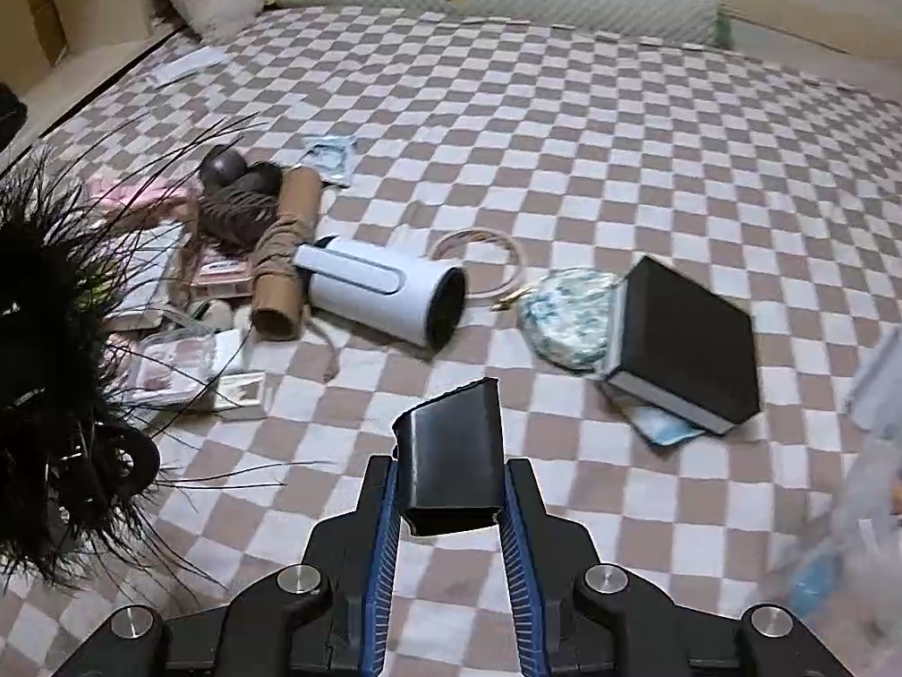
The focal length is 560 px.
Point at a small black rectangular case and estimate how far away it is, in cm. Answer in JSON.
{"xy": [454, 458], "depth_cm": 11.1}
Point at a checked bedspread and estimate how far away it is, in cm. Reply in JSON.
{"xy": [625, 149], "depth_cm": 62.1}
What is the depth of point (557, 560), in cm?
8.0
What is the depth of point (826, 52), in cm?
83.5
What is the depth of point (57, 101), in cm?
69.5
